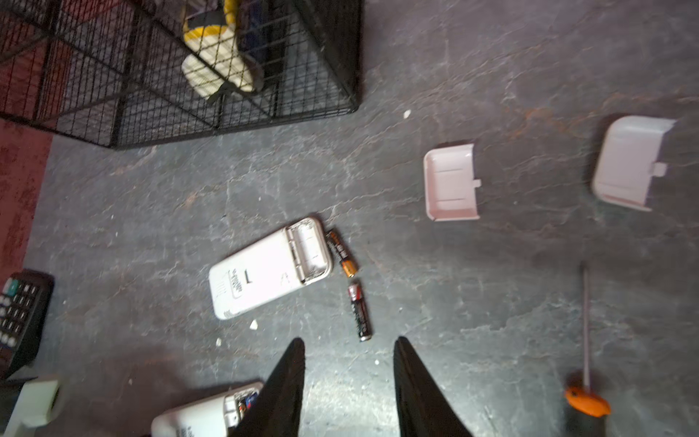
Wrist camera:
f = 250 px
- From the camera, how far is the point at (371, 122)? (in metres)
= 0.235
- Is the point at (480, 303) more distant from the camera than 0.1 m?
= yes
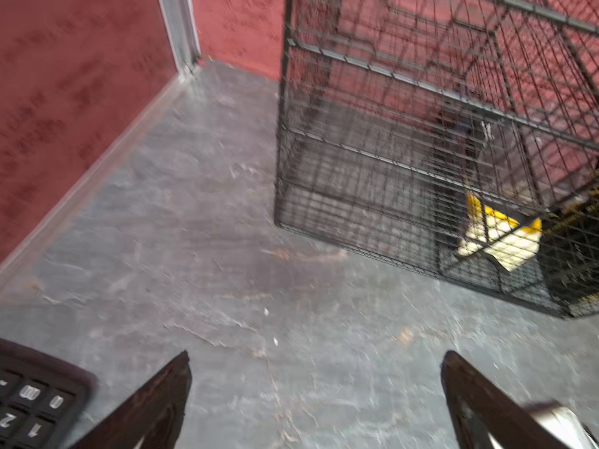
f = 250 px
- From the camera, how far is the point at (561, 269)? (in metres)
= 0.311
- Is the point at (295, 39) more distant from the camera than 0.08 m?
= yes
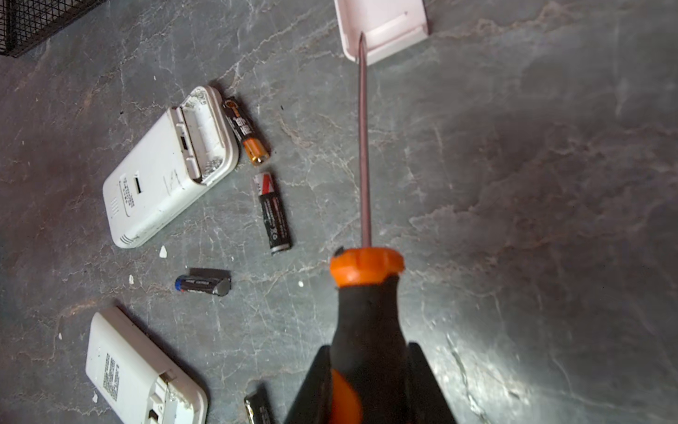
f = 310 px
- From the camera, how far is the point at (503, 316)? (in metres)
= 0.120
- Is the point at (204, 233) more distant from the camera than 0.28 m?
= no
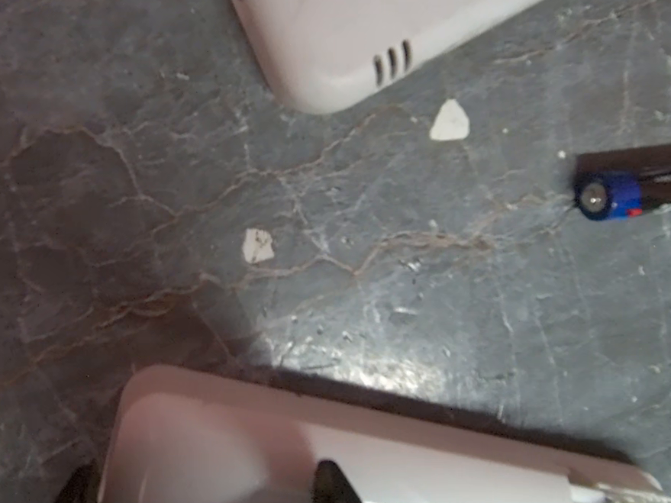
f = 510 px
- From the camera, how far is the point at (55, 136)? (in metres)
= 0.088
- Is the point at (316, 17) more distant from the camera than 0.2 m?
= no
